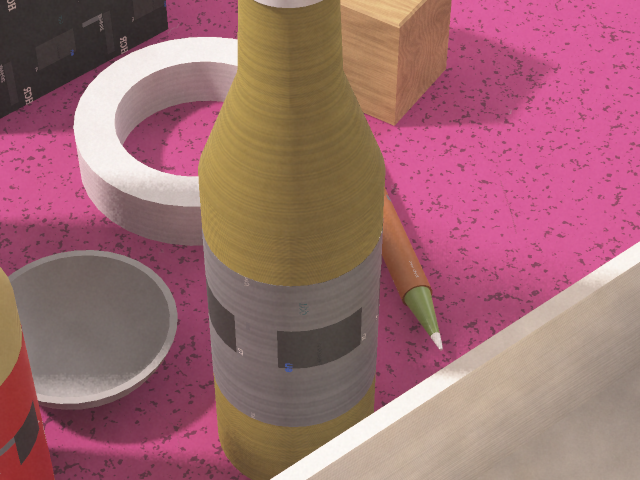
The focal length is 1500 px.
Going straight from the point at <626, 445> to the bowl at <92, 326> covers 21.7 cm.
In the comparison between the point at <529, 153> and the point at <632, 417>, the closer to the camera is the point at <632, 417>.
The estimated distance from the point at <249, 175> to the point at <28, 37> is 26.5 cm.
As for the bowl at <92, 326> and the point at <249, 175>, the farther away is the bowl at <92, 326>.
From the lens, the point at <65, 24> is about 69.5 cm away.
In camera coordinates, the point at <282, 438> has a depth of 53.8 cm.
The point at <65, 24> and the point at <282, 438> sit about 25.5 cm from each other.
The point at <626, 445> is at a depth of 57.2 cm.
